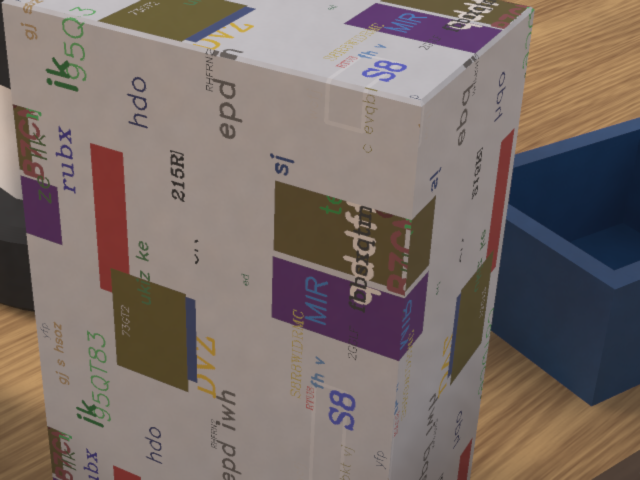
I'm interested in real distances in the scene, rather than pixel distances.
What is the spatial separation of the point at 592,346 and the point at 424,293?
5.68 inches

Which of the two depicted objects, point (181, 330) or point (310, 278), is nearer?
point (310, 278)

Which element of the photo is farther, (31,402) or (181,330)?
(31,402)

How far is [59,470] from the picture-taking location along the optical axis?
32.5 cm

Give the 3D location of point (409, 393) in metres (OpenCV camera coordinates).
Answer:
(0.020, 0.034, 0.261)

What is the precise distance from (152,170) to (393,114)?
0.063 m

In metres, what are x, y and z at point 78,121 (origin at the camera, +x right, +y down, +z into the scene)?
(-0.054, -0.027, 0.261)

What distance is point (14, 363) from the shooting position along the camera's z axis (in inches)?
15.48

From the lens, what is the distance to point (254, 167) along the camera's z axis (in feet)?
0.796

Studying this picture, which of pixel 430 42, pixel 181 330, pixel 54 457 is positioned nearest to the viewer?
pixel 430 42

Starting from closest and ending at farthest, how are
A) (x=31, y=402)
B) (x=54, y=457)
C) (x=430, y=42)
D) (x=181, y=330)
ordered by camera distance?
(x=430, y=42)
(x=181, y=330)
(x=54, y=457)
(x=31, y=402)

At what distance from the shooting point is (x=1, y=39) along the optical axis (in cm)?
37.0

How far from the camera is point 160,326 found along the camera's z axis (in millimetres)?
278

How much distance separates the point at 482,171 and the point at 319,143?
4.9 centimetres

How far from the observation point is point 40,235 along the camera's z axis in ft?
0.934

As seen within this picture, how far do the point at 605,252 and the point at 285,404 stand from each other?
0.762 feet

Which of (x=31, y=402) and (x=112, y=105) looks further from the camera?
(x=31, y=402)

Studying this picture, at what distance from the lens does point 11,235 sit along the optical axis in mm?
402

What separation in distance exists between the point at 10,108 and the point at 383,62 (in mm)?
206

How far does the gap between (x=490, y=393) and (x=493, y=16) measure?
166mm

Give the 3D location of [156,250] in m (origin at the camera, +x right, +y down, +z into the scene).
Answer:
(-0.038, 0.002, 0.268)

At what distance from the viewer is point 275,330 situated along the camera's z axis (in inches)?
10.26

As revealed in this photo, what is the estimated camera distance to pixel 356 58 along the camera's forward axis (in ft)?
0.768
